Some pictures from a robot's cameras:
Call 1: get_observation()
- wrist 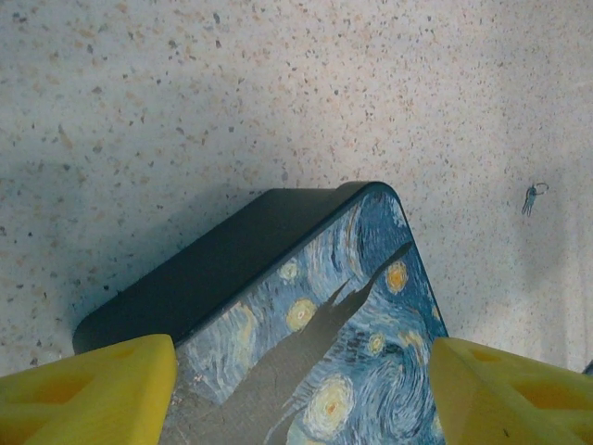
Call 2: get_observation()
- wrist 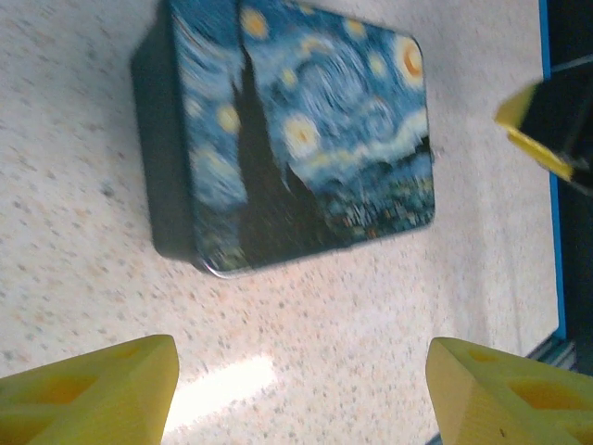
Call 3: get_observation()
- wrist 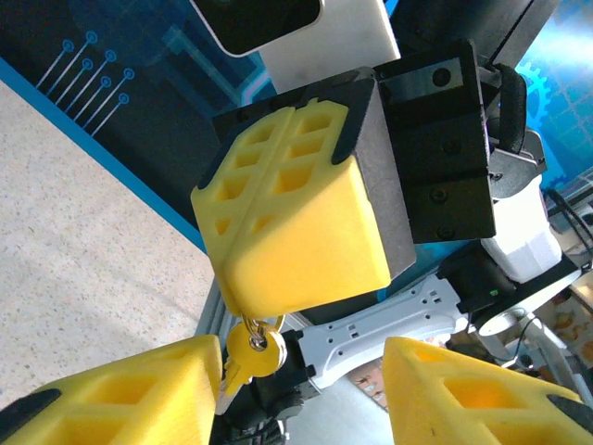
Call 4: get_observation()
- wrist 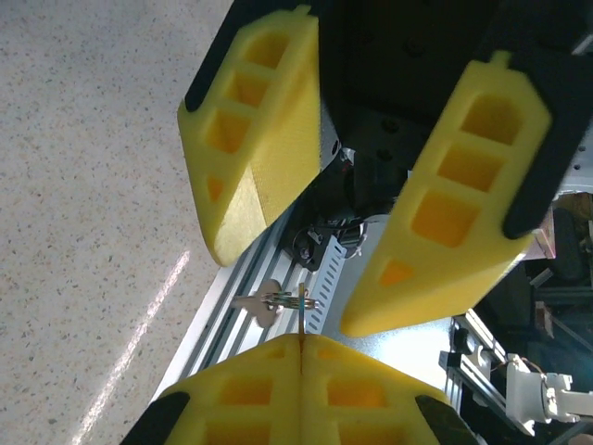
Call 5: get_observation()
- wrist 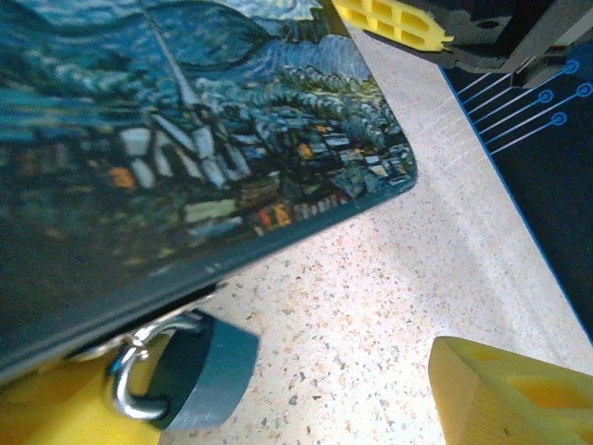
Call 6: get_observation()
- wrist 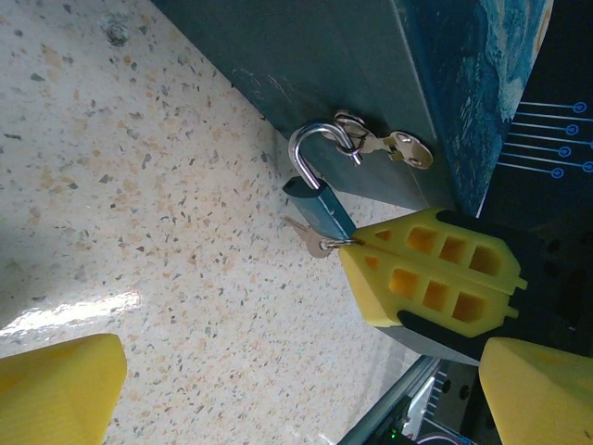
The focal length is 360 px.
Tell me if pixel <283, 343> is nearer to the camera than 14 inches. yes
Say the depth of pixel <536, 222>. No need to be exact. about 25 inches
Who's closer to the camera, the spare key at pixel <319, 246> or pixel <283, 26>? pixel <283, 26>
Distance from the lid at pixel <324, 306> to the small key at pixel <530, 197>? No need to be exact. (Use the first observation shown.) about 14 inches
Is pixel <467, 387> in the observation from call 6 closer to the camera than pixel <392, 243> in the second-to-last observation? yes
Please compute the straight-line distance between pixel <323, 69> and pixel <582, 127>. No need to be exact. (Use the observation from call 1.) about 16 inches
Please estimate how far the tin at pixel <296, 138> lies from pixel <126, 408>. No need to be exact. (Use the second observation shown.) about 5 inches
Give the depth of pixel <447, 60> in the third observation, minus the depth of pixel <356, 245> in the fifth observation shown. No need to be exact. -3 inches
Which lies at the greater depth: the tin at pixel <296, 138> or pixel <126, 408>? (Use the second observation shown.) the tin at pixel <296, 138>
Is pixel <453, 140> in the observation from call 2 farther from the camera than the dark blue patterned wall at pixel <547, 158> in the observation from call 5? no
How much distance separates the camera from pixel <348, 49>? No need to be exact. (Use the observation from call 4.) about 4 inches
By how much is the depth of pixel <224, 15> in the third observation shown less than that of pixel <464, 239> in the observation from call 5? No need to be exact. 8 inches
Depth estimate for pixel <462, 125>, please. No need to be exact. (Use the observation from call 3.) about 5 inches
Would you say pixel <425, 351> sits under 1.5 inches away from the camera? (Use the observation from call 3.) no
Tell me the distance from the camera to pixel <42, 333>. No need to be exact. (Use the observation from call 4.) about 10 inches
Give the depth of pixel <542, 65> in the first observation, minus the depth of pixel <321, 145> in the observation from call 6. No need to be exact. 9 inches
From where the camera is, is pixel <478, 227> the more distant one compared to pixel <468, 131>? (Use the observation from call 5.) no
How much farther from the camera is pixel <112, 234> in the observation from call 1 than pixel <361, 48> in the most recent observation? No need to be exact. 3 inches
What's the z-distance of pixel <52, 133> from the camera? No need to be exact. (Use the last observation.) about 4 inches
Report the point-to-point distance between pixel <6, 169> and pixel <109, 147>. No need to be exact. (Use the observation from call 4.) about 3 inches
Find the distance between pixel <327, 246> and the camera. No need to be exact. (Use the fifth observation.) about 7 inches
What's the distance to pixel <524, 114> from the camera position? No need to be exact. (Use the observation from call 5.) about 21 inches
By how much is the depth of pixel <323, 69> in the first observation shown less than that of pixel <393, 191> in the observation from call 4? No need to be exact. 7 inches
